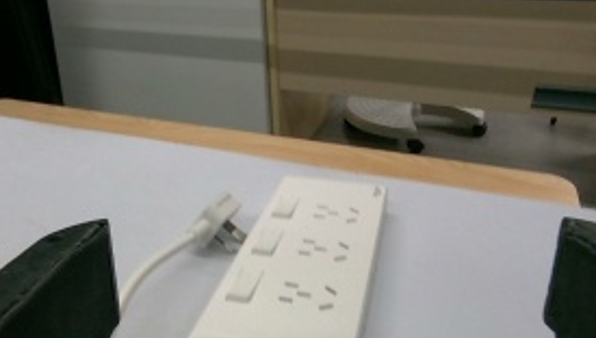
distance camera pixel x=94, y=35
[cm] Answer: 174.7 centimeters
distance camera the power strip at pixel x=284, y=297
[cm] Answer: 26.1 centimeters
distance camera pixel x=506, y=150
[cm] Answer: 189.6 centimeters
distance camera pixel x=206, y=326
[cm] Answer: 24.0 centimeters
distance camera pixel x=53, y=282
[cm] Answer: 7.1 centimeters
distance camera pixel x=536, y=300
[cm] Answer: 29.1 centimeters
